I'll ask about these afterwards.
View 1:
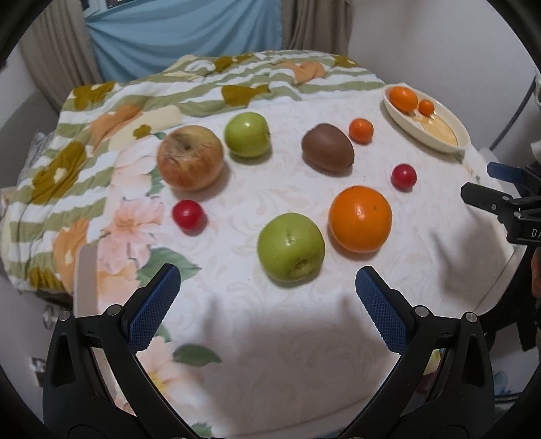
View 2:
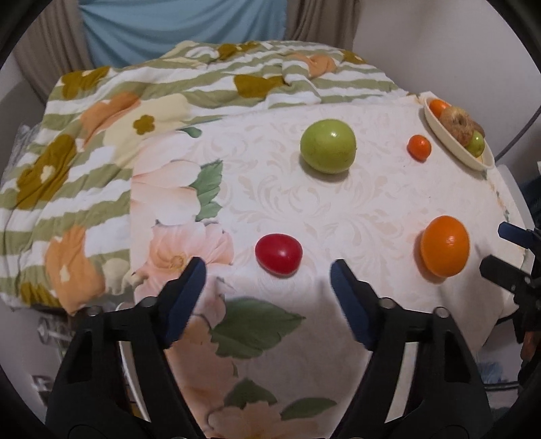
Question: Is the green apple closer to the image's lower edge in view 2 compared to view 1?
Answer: No.

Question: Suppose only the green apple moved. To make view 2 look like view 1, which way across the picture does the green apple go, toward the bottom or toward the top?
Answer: Toward the bottom.

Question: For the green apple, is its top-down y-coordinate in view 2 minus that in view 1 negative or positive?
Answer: Negative.

